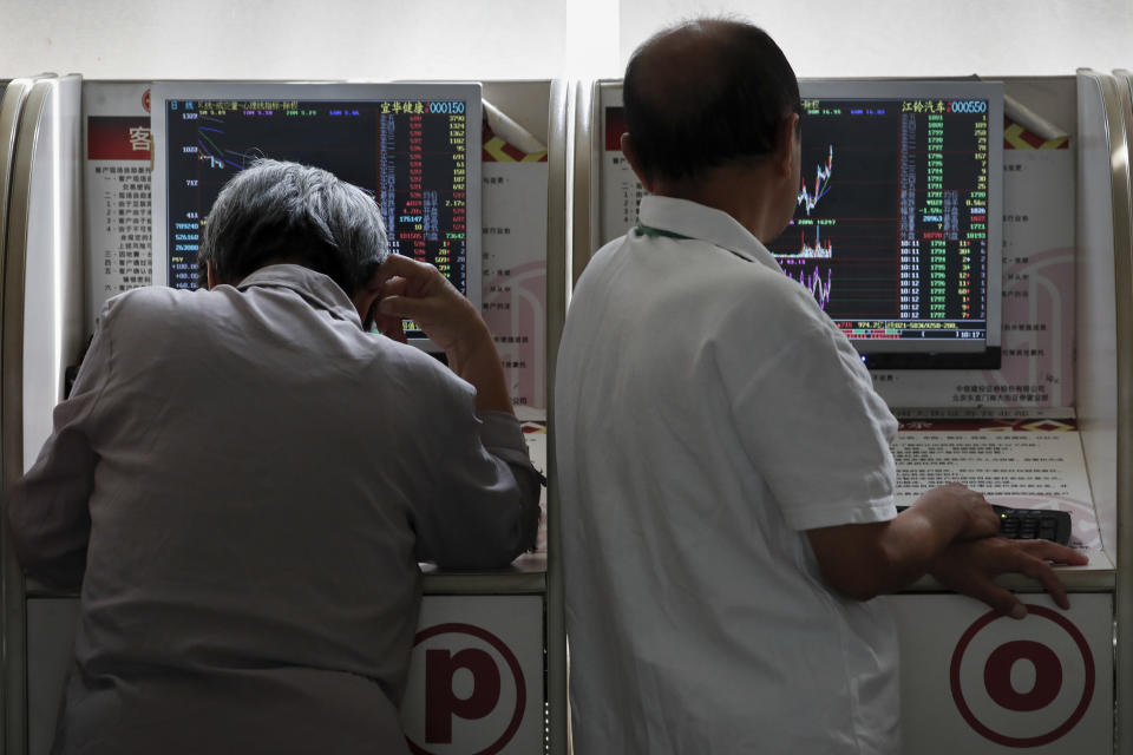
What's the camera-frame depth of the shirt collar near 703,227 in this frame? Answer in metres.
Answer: about 1.672m
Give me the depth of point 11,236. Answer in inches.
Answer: about 82.5in
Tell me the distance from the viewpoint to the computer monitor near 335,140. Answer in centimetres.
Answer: about 238.2cm
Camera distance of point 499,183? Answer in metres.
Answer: about 2.417m
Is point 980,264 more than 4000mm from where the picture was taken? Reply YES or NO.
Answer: NO
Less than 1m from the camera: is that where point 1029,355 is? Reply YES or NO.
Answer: NO
